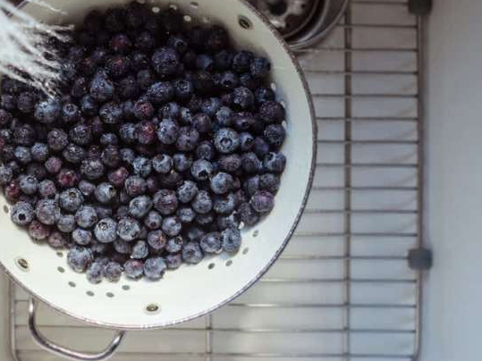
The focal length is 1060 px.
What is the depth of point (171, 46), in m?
0.745
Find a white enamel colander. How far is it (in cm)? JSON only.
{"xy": [176, 282], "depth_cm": 74.6}
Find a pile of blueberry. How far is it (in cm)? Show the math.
Position in the image: (141, 146)
Opposite edges: (4, 191), (278, 103)
Size in pixels = √((278 − 4)² + (191 − 103)²) = 288 px
Physical size ≈ 20.1 cm
Distance from the camera = focal length × physical size ÷ size in pixels = 1060 × 20.1 ÷ 288 = 74.0 cm
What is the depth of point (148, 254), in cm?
74.7
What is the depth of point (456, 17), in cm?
79.9
